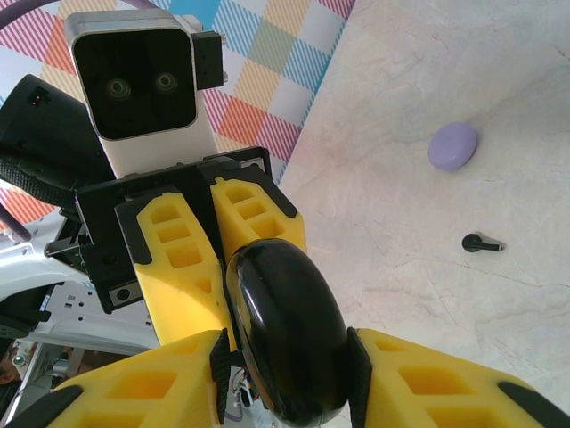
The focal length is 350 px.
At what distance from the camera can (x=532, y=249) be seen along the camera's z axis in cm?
26.3

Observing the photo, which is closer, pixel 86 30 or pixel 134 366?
pixel 134 366

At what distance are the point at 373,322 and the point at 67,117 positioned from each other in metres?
0.346

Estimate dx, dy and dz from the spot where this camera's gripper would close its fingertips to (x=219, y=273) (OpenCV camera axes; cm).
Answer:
(-2.1, -1.7, 1.8)

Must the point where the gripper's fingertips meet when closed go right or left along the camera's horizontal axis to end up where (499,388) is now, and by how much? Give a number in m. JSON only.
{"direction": "right", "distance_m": 0.036}

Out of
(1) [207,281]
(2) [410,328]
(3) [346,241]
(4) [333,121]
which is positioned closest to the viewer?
(1) [207,281]

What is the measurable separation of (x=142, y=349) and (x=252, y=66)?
1.968 ft

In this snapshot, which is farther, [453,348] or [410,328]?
[410,328]

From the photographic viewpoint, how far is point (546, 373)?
0.231m

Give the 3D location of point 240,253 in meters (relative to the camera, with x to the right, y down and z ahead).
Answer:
(-0.011, 0.011, 0.096)

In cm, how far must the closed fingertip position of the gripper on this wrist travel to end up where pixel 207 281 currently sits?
3.3

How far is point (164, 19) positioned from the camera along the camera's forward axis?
12.8 cm

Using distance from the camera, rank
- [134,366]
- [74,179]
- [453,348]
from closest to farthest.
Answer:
[134,366]
[74,179]
[453,348]

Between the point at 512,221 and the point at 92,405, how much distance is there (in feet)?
1.039

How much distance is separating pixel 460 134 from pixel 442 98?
3.39 inches

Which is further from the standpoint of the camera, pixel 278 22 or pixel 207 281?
pixel 278 22

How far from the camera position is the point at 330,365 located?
0.080m

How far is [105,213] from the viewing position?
0.149 m

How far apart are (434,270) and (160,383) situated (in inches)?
12.63

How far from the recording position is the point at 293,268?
8.8 cm

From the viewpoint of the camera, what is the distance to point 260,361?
8.4 centimetres

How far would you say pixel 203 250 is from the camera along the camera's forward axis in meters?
0.118

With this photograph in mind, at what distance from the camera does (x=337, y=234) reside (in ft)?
1.696

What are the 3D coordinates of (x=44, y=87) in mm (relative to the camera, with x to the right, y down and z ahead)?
(-142, -76, 208)

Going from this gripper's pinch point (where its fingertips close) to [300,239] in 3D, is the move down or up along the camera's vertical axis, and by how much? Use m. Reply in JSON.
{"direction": "up", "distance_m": 0.026}

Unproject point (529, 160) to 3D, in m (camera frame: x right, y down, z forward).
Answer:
(0.205, -0.045, 0.286)
